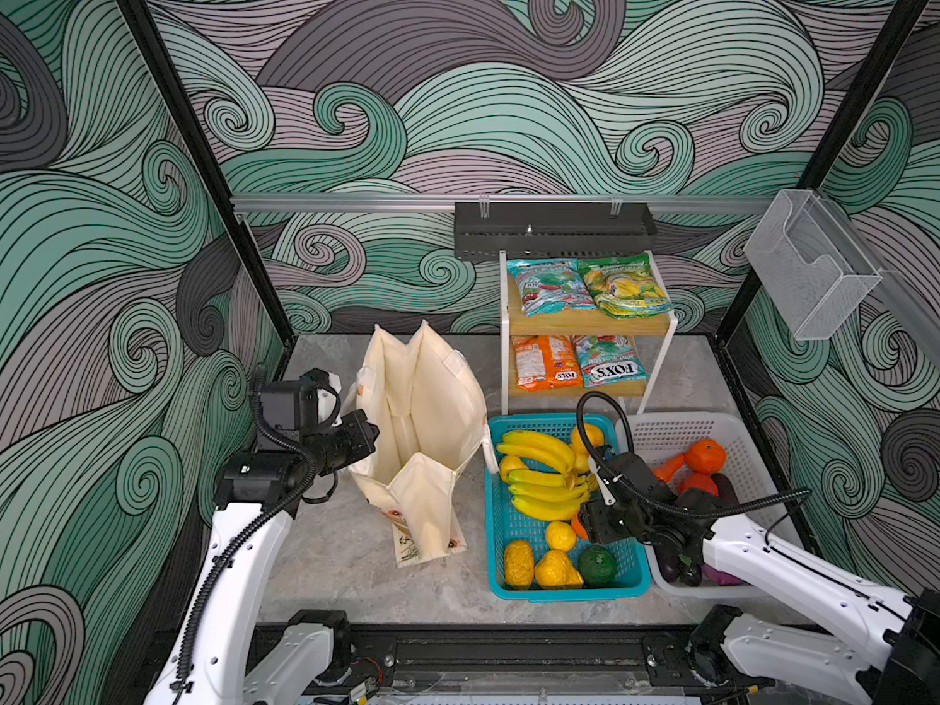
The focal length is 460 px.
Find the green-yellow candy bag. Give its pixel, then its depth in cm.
(623, 288), 79.3 cm
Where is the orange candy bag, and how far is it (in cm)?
(542, 362), 93.4 cm
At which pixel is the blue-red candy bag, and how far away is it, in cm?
(543, 286), 79.2 cm
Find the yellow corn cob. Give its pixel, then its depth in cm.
(519, 562), 80.8 cm
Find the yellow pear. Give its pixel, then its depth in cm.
(555, 571), 78.6 cm
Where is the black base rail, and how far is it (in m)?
(391, 655), 0.750 m
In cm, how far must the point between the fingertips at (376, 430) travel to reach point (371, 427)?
2.0
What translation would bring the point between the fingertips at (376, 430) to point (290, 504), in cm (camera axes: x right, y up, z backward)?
-1.8, -3.9, 28.4
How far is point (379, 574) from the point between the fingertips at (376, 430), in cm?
29.7
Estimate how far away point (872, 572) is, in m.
0.81
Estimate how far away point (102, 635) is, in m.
0.68
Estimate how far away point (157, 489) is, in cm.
79.1
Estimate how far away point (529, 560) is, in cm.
81.2
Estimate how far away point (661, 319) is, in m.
0.78
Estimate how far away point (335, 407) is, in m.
0.61
